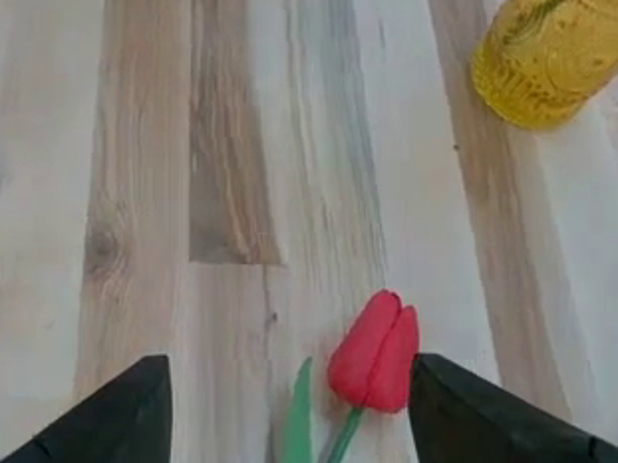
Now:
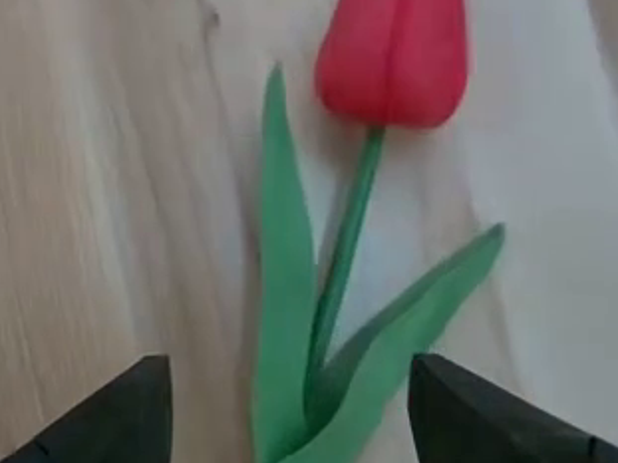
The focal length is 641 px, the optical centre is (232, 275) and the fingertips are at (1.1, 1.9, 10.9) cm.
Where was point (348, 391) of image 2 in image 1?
out of view
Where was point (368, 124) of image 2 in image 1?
[354, 404]
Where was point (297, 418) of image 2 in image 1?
out of view
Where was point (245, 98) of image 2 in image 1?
[284, 371]
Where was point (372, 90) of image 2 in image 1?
[359, 386]
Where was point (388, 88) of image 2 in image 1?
[368, 387]
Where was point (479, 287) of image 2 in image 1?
out of view
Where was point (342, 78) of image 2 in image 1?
[344, 376]
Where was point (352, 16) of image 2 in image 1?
[355, 343]
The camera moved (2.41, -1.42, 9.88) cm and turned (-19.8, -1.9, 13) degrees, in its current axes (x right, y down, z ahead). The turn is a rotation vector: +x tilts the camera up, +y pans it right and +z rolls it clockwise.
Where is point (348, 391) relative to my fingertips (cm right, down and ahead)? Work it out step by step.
In image 1: out of view, so can't triangulate
Estimated depth ≈ 14.2 cm
Right of the camera = (x − centre x) × depth ÷ focal length = (348 − 232) × 14.2 ÷ 641 = 2.6 cm
Down from the camera = (y − centre y) × depth ÷ focal length = (391 − 275) × 14.2 ÷ 641 = 2.6 cm
From the fingertips = (right, down, depth) − fingertips = (2.6, 2.6, 14.2) − (1.1, 1.9, 10.9) = (1.5, 0.7, 3.3) cm
Would the fingertips close on that exact spot? no
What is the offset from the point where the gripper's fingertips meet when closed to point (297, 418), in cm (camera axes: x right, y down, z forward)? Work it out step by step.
In image 1: out of view, so can't triangulate
Estimated depth ≈ 14.3 cm
Right of the camera = (x − centre x) × depth ÷ focal length = (297 − 232) × 14.3 ÷ 641 = 1.5 cm
Down from the camera = (y − centre y) × depth ÷ focal length = (418 − 275) × 14.3 ÷ 641 = 3.2 cm
From the fingertips = (right, down, depth) − fingertips = (1.5, 3.2, 14.3) − (1.1, 1.9, 10.9) = (0.4, 1.3, 3.4) cm
Would the fingertips close on that exact spot? no
